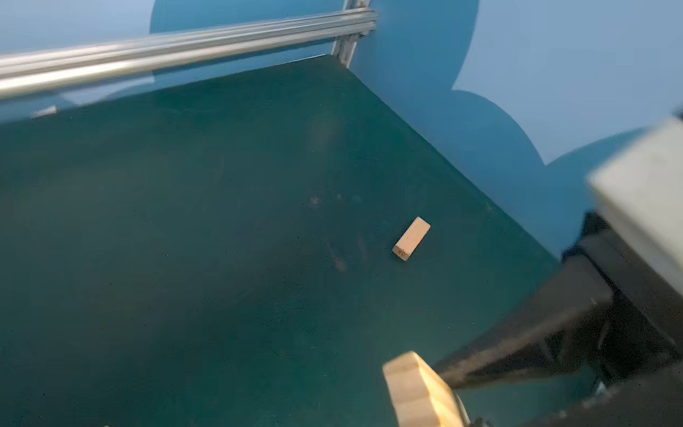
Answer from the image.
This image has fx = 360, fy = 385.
From where the camera stands, is the spot at (247, 421) or the spot at (223, 84) closer?
=> The spot at (247, 421)
From where the camera stands, is the spot at (399, 7) or the spot at (90, 378) closer?
=> The spot at (90, 378)
From where the camera stands, is the spot at (591, 252) or the spot at (246, 398) closer?
=> The spot at (591, 252)
Estimate depth: the spot at (360, 194).
=> 22.4 in
